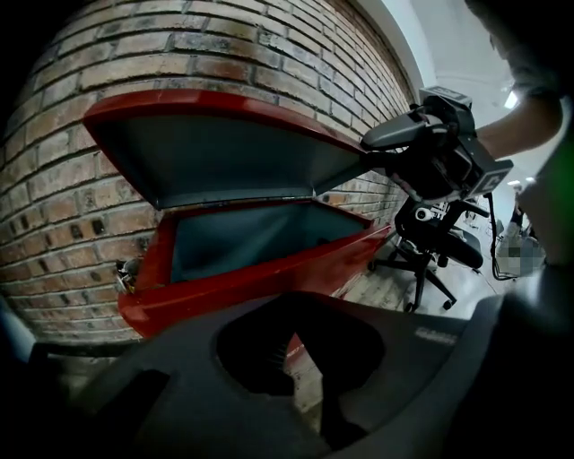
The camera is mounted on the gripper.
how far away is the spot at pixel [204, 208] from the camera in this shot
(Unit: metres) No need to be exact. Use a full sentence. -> The z-distance from the camera to the spot at pixel [204, 208] is 0.21 metres.
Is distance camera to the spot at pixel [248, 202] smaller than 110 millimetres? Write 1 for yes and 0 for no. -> 0
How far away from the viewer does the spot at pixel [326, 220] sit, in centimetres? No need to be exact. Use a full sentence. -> Relative to the camera, the spot at pixel [326, 220] sits at a depth of 32 centimetres.
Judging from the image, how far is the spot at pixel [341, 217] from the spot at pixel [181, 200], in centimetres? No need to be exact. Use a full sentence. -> distance from the spot at pixel [341, 217] to the spot at pixel [181, 200] is roughly 31 centimetres
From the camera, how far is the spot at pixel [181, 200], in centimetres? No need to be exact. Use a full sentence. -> The spot at pixel [181, 200] sits 19 centimetres from the camera.
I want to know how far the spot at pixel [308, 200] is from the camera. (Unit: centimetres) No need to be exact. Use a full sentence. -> The spot at pixel [308, 200] lies at roughly 34 centimetres from the camera.
